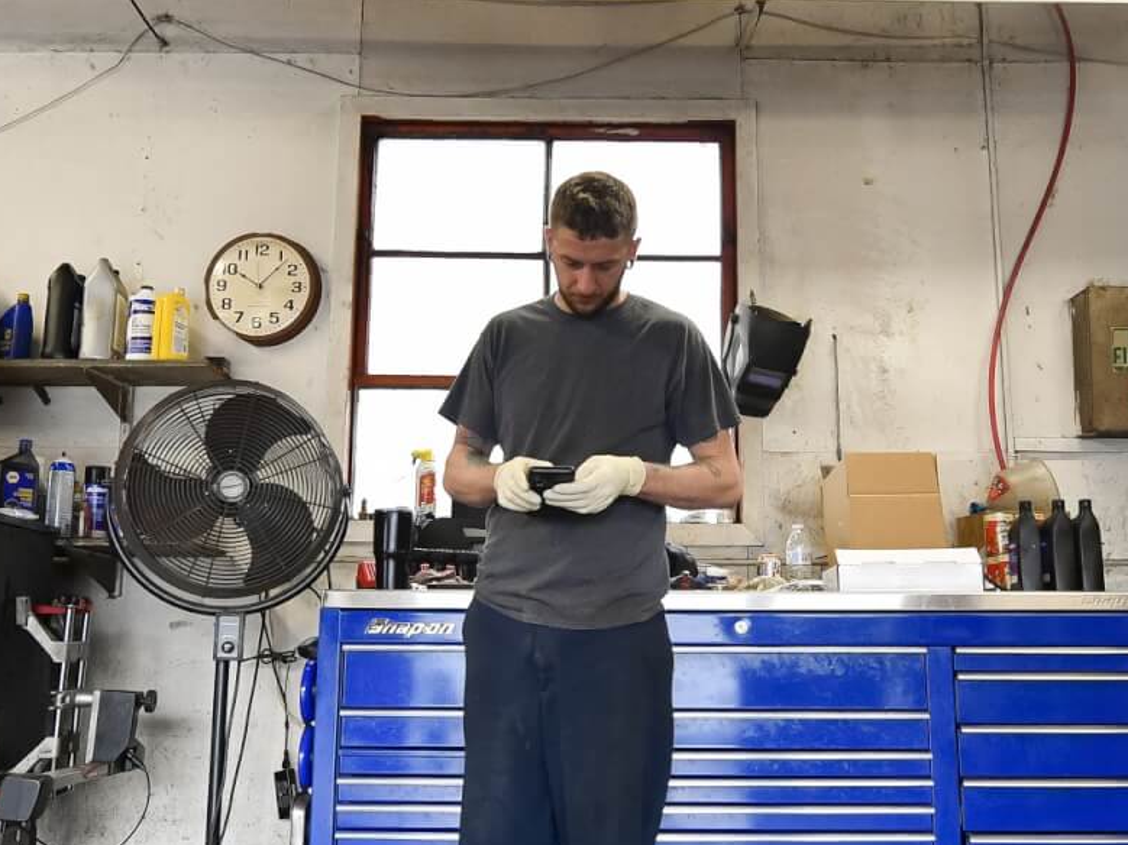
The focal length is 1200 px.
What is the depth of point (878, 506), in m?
2.93
